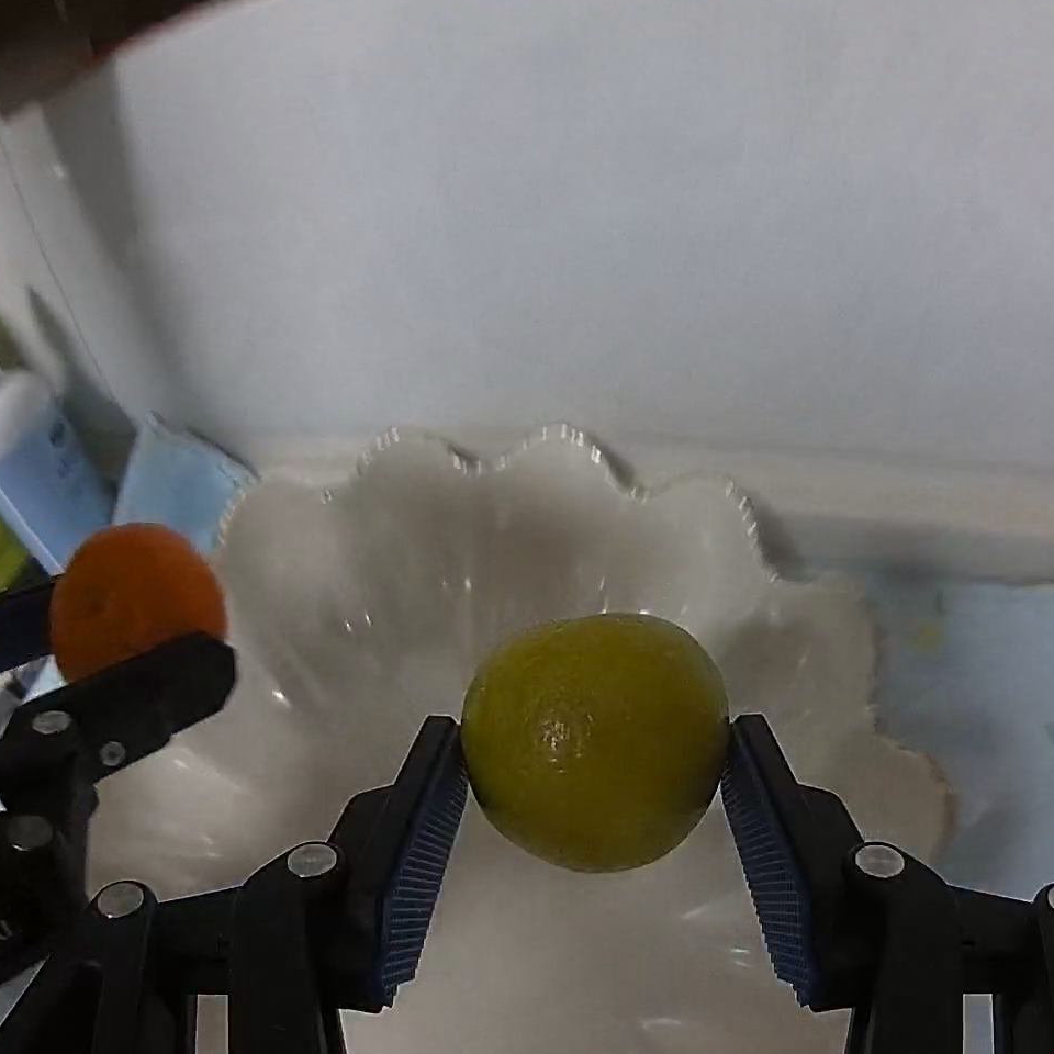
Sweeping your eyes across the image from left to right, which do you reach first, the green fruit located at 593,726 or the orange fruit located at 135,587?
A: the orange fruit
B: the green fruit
A
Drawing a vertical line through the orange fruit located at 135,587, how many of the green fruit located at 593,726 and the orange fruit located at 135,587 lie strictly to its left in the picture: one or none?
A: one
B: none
B
